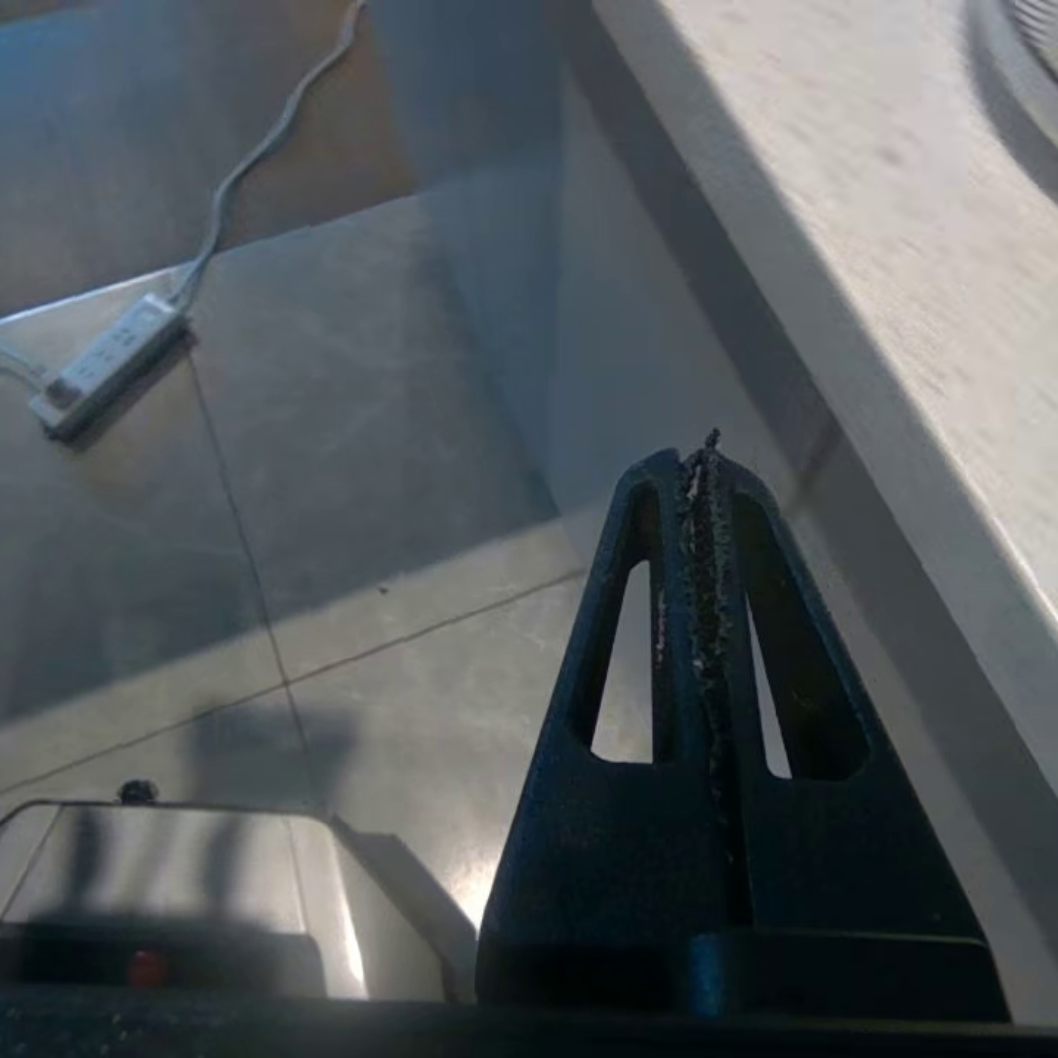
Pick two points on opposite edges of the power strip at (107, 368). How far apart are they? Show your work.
Physical size ≈ 20.0 cm
Opposite edges: (44, 425), (174, 309)
Size in the image = √((174 - 44)² + (425 - 309)²) = 174 px
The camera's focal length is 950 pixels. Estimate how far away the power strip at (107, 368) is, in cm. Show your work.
Distance = focal length × physical size / size in the image = 950 × 20.0 / 174 = 109.2 cm
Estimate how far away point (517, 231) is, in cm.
71.9
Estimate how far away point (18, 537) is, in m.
1.045
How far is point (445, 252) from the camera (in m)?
1.173
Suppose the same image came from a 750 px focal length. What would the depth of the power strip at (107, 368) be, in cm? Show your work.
Distance = focal length × physical size / size in the image = 750 × 20.0 / 174 = 86.2 cm
